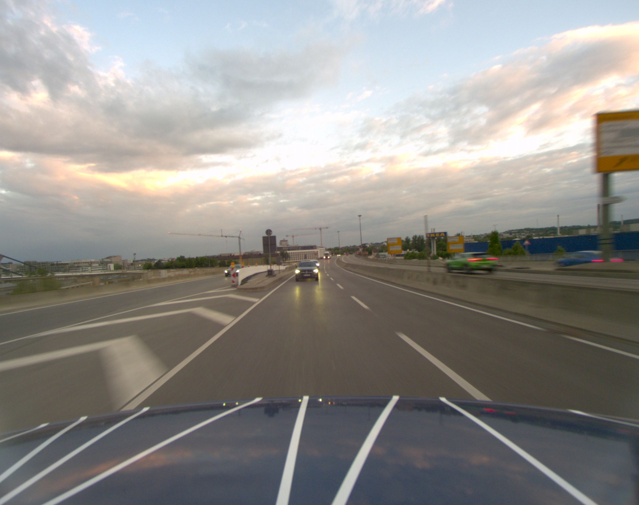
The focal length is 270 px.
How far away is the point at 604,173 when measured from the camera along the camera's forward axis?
1434cm

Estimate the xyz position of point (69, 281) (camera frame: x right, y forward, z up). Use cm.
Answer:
(-1567, 1578, -178)

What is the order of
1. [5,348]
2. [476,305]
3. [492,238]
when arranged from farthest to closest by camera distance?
[492,238]
[476,305]
[5,348]

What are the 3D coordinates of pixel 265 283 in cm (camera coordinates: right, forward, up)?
(-349, 1674, -201)

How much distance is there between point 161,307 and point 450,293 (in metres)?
11.8

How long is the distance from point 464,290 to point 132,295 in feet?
57.1

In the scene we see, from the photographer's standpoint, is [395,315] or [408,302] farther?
[408,302]

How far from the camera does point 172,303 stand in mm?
11479

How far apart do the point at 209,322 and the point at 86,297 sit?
11.1 m

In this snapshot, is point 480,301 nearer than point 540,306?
No

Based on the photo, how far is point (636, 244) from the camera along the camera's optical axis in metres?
49.3

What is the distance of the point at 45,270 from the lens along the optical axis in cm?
5469

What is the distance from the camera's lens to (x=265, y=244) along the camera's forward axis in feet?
78.2

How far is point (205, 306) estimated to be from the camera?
34.1 ft

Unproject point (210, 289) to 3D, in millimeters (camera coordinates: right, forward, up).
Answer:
(-7349, 17395, -2452)

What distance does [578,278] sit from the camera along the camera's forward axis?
15.2m

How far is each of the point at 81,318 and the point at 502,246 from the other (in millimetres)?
91074

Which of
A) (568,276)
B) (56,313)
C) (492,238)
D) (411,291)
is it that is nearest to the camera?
(56,313)

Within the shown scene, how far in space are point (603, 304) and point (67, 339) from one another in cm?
1181

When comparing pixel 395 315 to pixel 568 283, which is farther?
pixel 568 283

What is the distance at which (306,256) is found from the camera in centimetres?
7065

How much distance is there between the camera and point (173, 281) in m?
23.4

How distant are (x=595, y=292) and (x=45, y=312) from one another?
2148 centimetres
